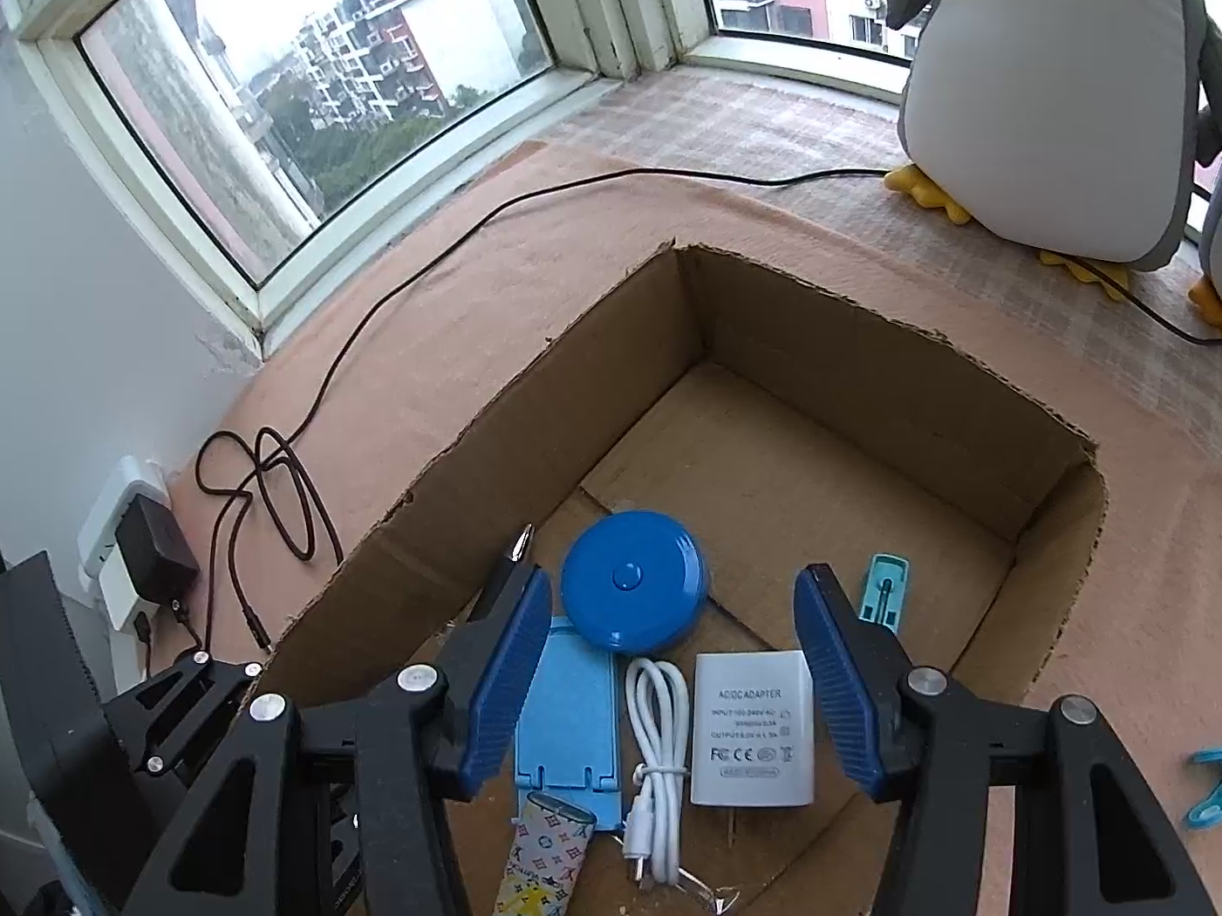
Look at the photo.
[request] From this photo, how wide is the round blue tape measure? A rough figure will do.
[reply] Approximately 50 mm.
